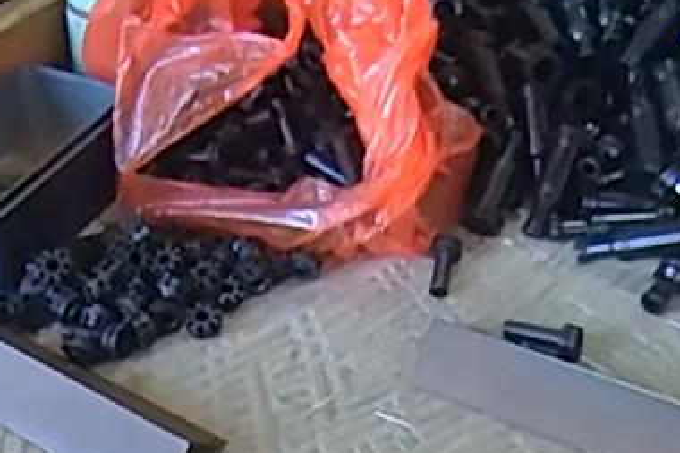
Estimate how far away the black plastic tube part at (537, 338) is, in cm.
50.6
